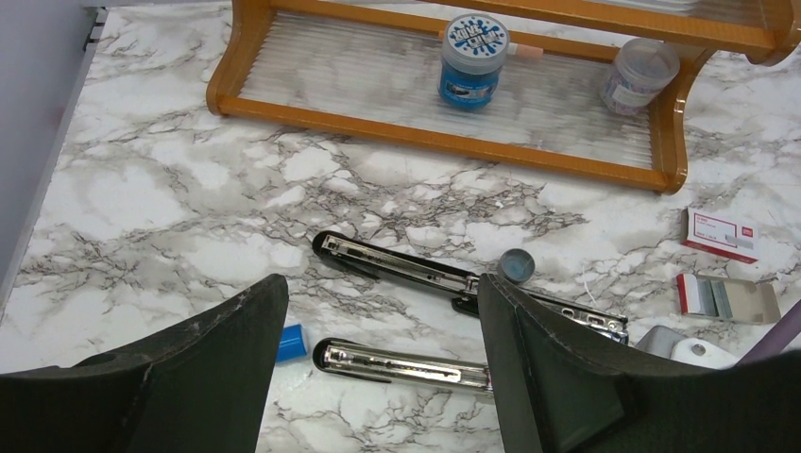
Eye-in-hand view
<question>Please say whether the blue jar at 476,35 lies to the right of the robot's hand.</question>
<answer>yes</answer>
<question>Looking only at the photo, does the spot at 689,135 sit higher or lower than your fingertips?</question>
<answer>higher</answer>
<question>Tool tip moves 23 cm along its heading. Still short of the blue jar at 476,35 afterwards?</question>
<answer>yes</answer>
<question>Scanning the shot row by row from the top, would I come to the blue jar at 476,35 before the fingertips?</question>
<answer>yes</answer>
